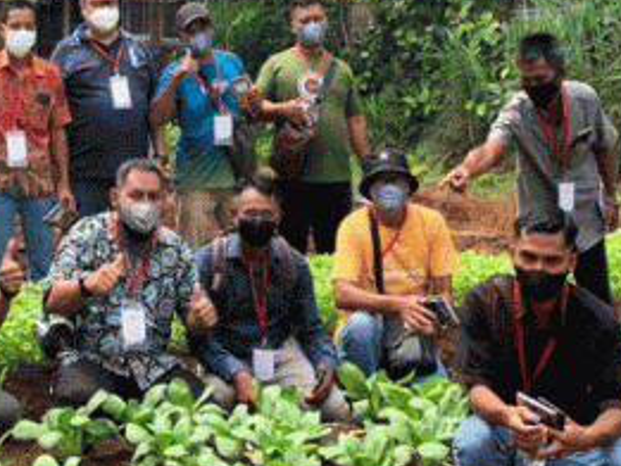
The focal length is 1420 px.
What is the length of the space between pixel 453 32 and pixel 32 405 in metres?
9.92

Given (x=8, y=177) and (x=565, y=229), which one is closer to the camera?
(x=565, y=229)

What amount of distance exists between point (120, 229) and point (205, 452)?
4.77 feet

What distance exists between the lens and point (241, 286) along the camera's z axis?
632 centimetres

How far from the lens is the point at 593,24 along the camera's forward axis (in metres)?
13.8

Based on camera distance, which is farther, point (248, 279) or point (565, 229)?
point (248, 279)

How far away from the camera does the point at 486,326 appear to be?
4.91 m

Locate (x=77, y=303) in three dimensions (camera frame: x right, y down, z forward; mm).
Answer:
(-967, 293, 5870)

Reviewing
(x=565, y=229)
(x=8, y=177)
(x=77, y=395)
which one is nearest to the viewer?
(x=565, y=229)

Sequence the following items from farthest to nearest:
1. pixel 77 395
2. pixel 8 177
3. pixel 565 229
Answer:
pixel 8 177, pixel 77 395, pixel 565 229

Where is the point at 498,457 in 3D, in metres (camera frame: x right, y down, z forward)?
(0.61, 0.74, 4.87)

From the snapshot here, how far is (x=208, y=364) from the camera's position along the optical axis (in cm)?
625

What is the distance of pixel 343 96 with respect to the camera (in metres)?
8.15

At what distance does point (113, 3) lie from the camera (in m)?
7.51

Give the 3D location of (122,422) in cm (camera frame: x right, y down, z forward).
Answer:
(-74, 74, 561)

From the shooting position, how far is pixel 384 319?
21.7 ft

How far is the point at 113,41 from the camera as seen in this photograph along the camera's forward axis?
7.64 m

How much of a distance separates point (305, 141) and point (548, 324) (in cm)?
324

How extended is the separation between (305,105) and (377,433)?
3091mm

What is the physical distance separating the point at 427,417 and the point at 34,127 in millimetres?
3048

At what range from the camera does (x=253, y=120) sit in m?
8.14

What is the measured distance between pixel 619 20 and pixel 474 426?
943 cm
